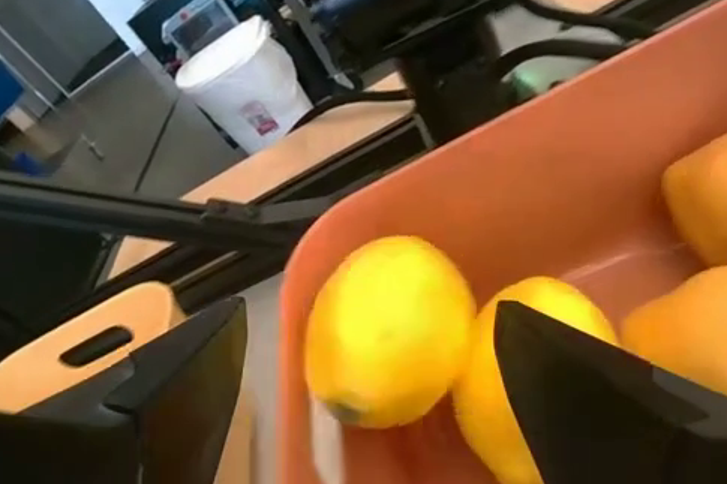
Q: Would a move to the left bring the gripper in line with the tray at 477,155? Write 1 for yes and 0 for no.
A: 0
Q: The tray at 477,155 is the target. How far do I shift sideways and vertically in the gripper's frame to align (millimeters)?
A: In the gripper frame, pointing the fingers straight at the tray at 477,155 calls for a shift of 43 millimeters right and 20 millimeters up.
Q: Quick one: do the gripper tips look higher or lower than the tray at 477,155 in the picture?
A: In the picture, the gripper tips appear lower than the tray at 477,155.
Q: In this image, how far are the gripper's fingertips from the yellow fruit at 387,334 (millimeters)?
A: About 33 millimeters from the yellow fruit at 387,334.
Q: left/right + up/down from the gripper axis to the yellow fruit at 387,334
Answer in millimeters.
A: The gripper should go 7 millimeters right and 21 millimeters down.
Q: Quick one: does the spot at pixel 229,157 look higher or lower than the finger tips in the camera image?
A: In the camera image, the spot at pixel 229,157 appears higher than the finger tips.
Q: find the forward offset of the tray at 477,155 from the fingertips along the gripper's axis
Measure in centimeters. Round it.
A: 8 centimeters forward.
